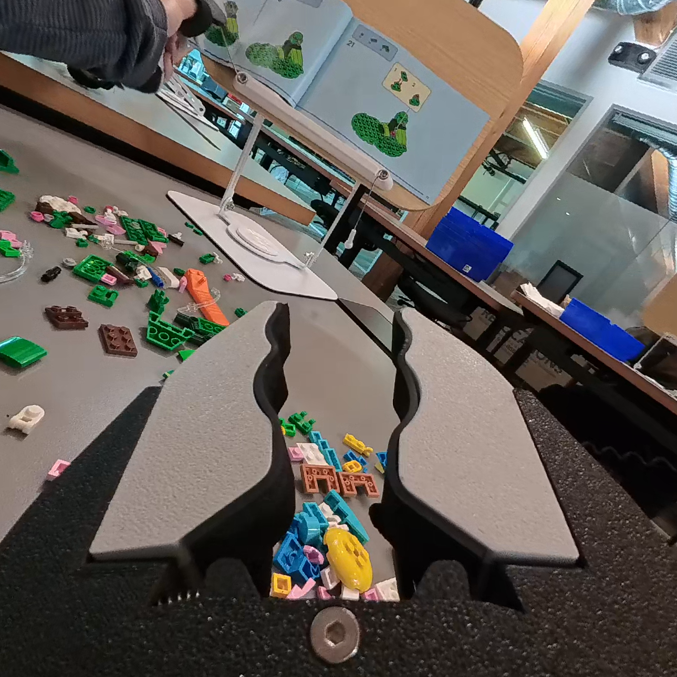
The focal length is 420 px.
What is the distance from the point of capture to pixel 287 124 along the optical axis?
49.5 centimetres

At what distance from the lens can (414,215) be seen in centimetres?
301.1

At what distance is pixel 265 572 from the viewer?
0.173 m

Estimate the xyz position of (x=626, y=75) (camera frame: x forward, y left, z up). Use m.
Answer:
(3.415, -2.315, 2.111)

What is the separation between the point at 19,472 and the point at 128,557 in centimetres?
13.3

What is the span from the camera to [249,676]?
4.5 cm

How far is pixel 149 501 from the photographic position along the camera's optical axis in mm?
68

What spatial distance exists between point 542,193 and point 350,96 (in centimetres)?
385.2

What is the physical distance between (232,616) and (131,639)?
0.011 meters

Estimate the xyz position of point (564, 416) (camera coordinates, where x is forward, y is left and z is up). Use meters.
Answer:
(1.802, -0.965, -0.333)

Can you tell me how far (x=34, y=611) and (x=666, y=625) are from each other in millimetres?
81

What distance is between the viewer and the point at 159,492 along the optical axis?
2.73 inches

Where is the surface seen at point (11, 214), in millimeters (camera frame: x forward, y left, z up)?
(301, 232, 88)

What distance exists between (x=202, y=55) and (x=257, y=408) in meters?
0.548

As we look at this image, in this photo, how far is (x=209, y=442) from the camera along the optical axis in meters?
0.079

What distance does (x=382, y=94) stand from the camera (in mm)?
493

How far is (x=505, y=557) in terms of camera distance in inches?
2.41

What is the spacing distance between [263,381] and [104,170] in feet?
1.676
